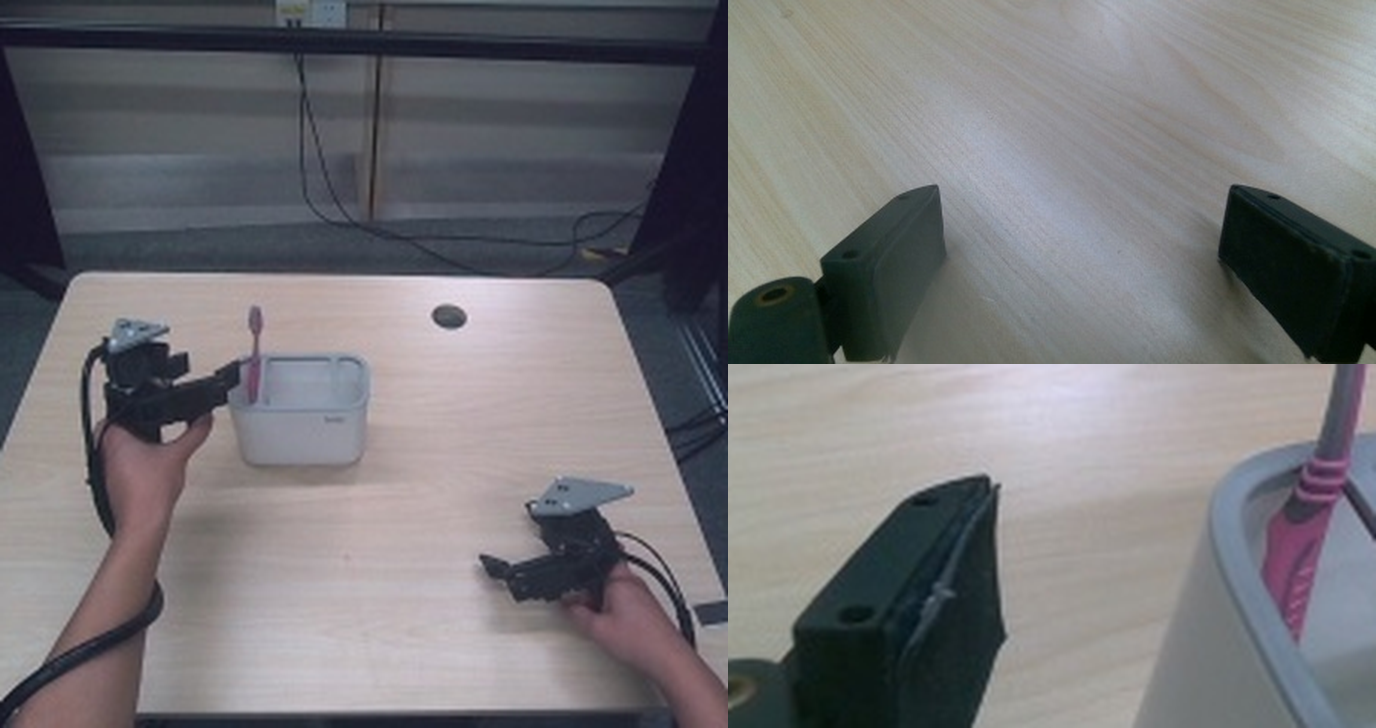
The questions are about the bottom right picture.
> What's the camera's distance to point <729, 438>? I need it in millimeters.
Close to 285 millimeters.
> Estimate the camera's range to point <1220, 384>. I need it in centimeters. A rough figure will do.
I'd estimate 34 centimeters.
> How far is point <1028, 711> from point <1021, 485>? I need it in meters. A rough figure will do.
Roughly 0.09 meters in a straight line.
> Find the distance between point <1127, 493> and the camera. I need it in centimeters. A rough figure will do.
29 centimeters or so.
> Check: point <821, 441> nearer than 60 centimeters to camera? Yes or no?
Yes.
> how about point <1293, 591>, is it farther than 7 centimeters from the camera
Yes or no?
Yes.
